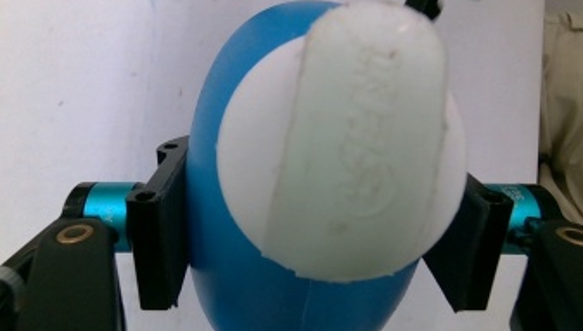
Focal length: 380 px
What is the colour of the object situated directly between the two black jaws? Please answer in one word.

Blue

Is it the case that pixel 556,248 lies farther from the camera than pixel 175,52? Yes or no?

No.

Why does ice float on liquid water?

Ice floats because it is less dense than liquid water.

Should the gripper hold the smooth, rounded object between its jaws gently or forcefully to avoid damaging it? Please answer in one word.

Gently

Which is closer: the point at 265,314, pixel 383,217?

Pixel 383,217 is closest.

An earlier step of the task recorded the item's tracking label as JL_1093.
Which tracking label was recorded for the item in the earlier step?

The label JL_1093.

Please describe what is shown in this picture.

A black gripper with teal parts holds a smooth blue object that has a white round area, with a pale, rounded, elongated piece bearing embossed markings in front of it, against a light surface.

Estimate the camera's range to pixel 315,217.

Close to 2.5 inches.

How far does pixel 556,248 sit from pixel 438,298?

About 9.2 inches, straight-line.

